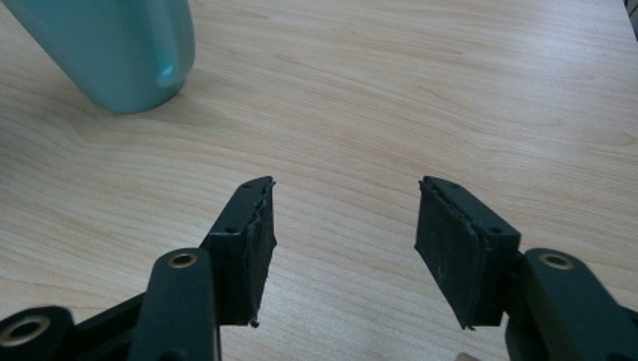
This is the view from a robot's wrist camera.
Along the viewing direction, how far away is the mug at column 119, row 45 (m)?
About 0.188 m.
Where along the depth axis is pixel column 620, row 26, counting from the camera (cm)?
About 28.8 cm.
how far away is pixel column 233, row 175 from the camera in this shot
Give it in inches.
About 7.7 in.
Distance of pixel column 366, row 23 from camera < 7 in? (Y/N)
N.
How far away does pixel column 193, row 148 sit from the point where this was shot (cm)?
About 20.7 cm.
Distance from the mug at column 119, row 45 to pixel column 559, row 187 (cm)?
About 26.6 cm.
